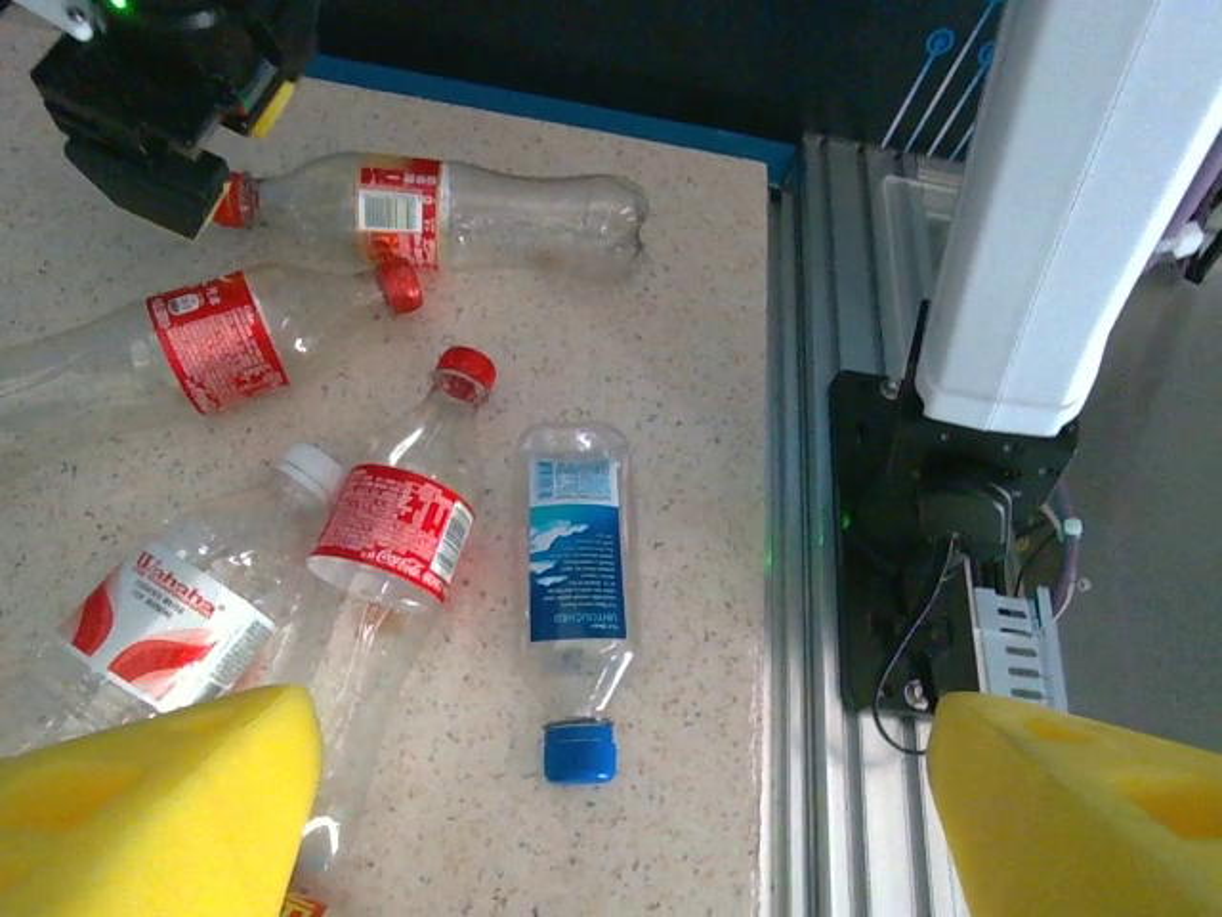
Quick check: width of the blue label at (575, 495)?
Roughly 0.040 metres.
Give me a length estimate for the blue label at (575, 495).
Roughly 0.084 metres.
what depth is the blue label at (575, 495) at
Roughly 0.342 metres.
